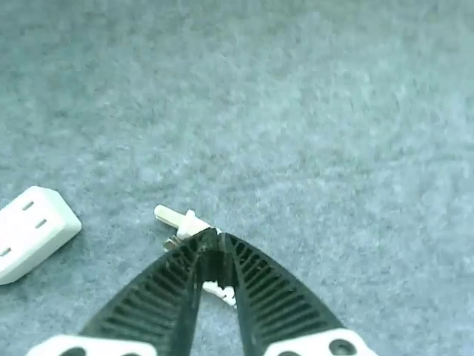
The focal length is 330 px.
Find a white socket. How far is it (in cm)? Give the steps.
Location: (32, 231)
Edge pixels: (4, 207), (45, 259)
Apparent size = sqrt((45 - 4)^2 + (259 - 207)^2) = 66 px
Actual size ≈ 3.4 cm
Distance = focal length * actual size / apparent size = 330 * 3.4 / 66 = 17.0 cm
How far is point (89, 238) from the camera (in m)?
0.185
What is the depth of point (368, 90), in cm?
21.4
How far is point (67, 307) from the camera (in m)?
0.178
